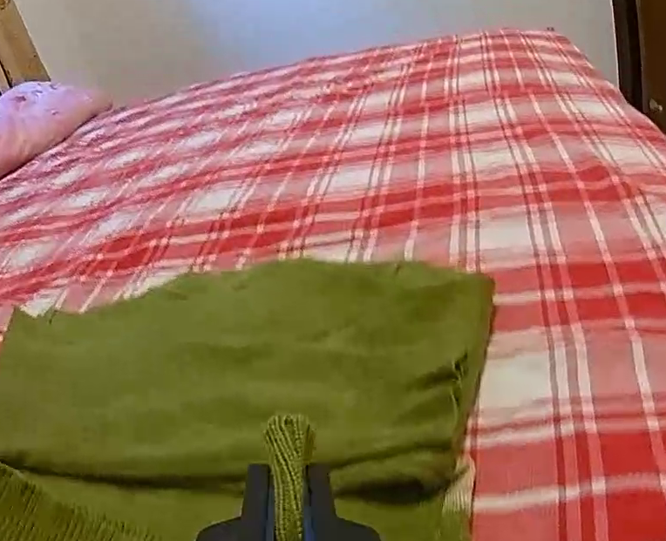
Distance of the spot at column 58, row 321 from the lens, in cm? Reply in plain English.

The depth of the spot at column 58, row 321 is 46.7 centimeters.

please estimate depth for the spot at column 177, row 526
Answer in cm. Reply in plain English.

From where the picture was taken, the spot at column 177, row 526 is about 26.2 centimeters away.

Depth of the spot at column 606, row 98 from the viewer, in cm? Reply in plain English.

In camera coordinates, the spot at column 606, row 98 has a depth of 69.9 centimeters.

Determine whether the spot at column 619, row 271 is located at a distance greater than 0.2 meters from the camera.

yes

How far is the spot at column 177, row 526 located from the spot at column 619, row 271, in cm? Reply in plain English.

distance from the spot at column 177, row 526 to the spot at column 619, row 271 is roughly 35.3 centimeters

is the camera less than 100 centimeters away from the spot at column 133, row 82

no

